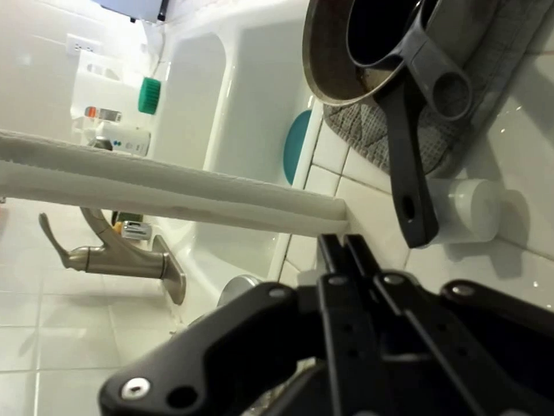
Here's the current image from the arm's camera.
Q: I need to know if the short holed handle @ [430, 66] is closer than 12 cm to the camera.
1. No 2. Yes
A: 1
